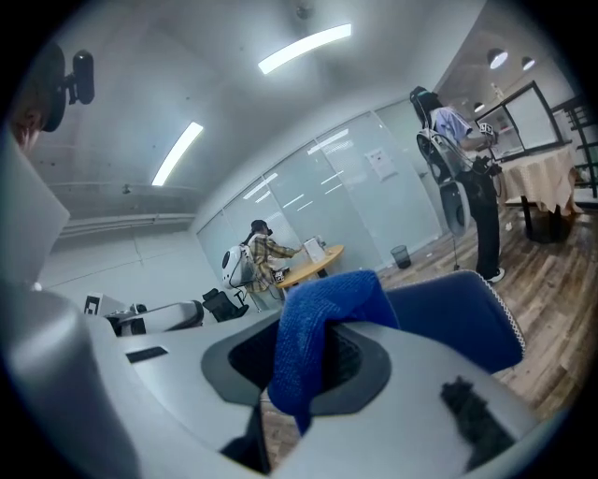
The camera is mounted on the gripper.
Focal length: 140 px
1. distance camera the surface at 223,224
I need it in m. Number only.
2.71
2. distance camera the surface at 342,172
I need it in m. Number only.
2.03
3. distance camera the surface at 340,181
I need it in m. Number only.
2.05
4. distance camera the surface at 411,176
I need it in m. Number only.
1.77
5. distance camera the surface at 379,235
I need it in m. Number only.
2.02
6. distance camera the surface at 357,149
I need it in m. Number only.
1.92
